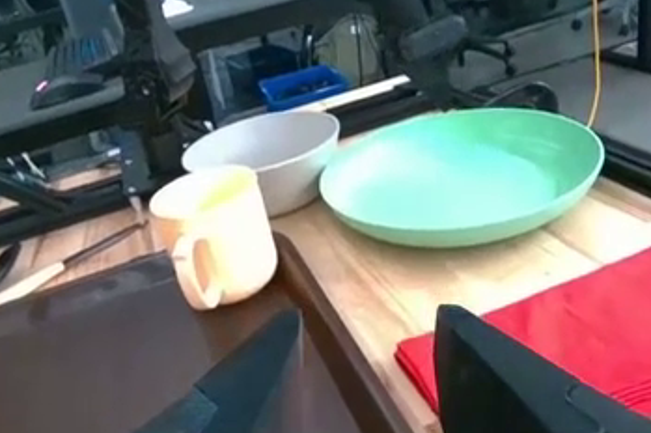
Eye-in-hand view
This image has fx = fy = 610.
Which side should the gripper move toward to increase its distance from the beige cup?
A) right
B) left
A
If the gripper were moved 20 cm forward, would its fingertips stop short of the beige cup?
A) Yes
B) No
A
